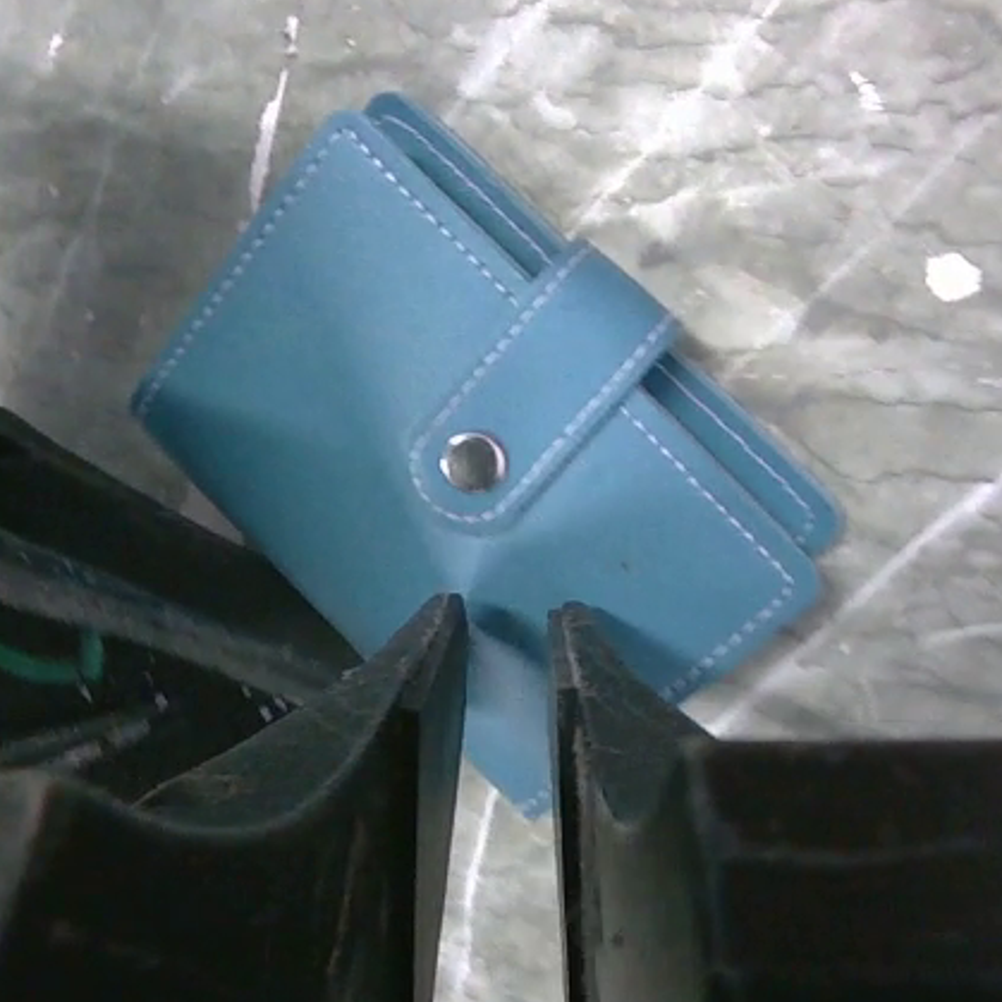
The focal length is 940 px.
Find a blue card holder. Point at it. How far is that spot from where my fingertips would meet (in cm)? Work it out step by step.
Where the fingertips would meet: pixel (522, 611), depth ≈ 14.9 cm
Blue card holder: pixel (419, 390), depth ≈ 14.9 cm
Ahead = object depth − fingertip depth = 14.9 − 14.9 = 0.0 cm
Right of the fingertips ≈ -1.6 cm
Down from the fingertips ≈ -3.5 cm
Total distance = √(ahead² + right² + down²) = √(0.0² + (-1.6)² + (-3.5)²) = 3.8 cm
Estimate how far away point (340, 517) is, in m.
0.160
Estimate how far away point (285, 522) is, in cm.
16.4
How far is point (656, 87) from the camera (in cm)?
14.6
